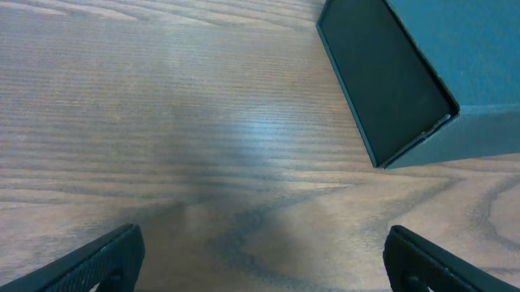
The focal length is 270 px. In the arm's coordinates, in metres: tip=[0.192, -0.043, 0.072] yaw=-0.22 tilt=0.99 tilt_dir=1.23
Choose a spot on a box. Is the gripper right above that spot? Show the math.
Box: at (425, 53)
Where the gripper would land: (235, 264)
Error right in the image ≈ 0.105 m
Error up in the image ≈ 0.118 m
Image right, in the arm's axes = (cos(yaw), sin(yaw)) = (cos(-0.22), sin(-0.22)) = (0.976, -0.218)
Image up, in the arm's axes = (-sin(yaw), cos(yaw)) = (0.218, 0.976)
Move = error right × image right + error up × image up = 0.105 × (0.976, -0.218) + 0.118 × (0.218, 0.976) = (0.128, 0.092) m
New position = tip + move = (0.192, -0.043) + (0.128, 0.092) = (0.320, 0.049) m
Distance to move = √(0.128² + 0.092²) = 0.158 m
Lined up (within 0.02 m)? 0.158 ≥ 0.02, so no
